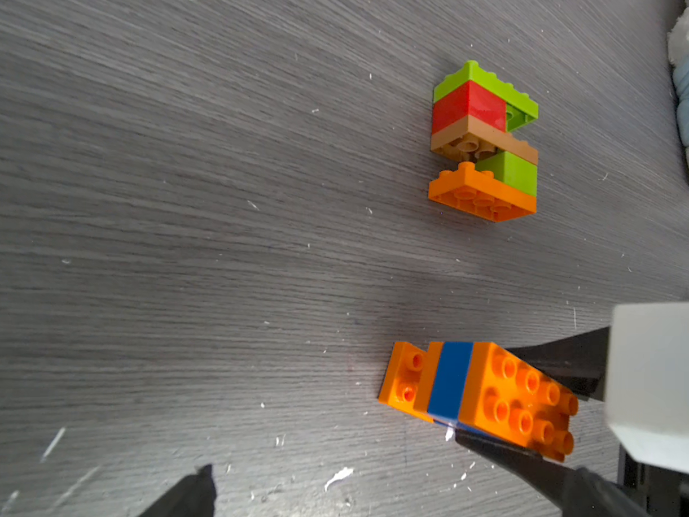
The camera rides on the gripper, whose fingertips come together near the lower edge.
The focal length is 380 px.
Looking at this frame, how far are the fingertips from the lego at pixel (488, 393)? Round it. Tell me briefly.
Something like 7 centimetres.
